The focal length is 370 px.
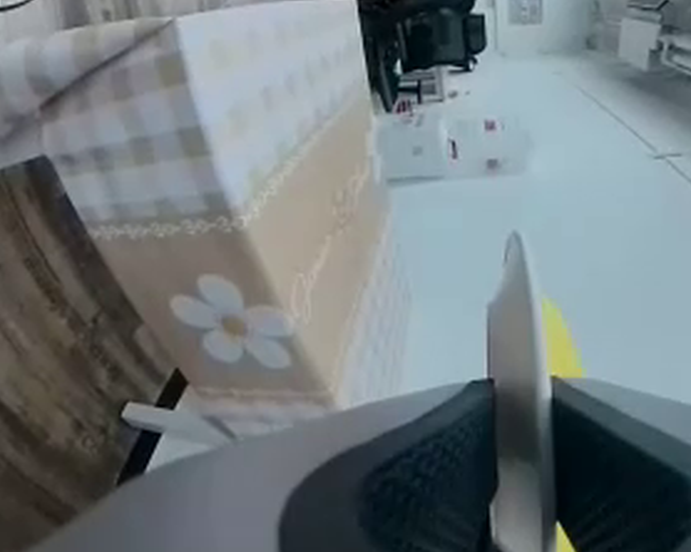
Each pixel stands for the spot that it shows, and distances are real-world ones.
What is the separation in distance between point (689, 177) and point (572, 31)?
400.5cm

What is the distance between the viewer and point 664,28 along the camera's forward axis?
200.3cm

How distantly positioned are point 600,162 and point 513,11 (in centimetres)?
379.2

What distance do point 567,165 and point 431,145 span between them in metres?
0.767

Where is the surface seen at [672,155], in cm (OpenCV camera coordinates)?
(181.3, -63.9, 149.1)

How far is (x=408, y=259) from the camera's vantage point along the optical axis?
4.643 ft

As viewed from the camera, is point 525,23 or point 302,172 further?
point 525,23

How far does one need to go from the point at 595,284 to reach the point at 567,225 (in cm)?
37.6

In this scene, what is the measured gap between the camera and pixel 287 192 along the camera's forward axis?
0.506 meters

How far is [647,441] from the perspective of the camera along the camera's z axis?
58 millimetres

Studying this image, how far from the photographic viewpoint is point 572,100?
2.446m

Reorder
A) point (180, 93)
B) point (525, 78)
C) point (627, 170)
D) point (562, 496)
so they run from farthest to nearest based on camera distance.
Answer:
point (525, 78) > point (627, 170) > point (180, 93) > point (562, 496)

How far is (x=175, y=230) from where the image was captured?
17.67 inches

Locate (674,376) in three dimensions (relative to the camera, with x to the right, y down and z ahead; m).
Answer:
(0.814, 0.322, 0.735)

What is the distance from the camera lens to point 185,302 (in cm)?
52.9

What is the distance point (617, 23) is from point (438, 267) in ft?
14.940

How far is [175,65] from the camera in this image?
321 millimetres

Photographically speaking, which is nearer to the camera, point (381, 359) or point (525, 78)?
point (381, 359)

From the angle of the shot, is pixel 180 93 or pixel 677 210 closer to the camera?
pixel 180 93

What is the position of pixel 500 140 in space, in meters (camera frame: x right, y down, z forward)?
(0.749, -0.678, 1.685)

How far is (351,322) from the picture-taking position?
2.324 ft

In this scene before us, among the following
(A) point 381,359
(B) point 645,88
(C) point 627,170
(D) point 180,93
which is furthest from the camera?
(B) point 645,88

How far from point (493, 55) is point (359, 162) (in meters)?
4.824
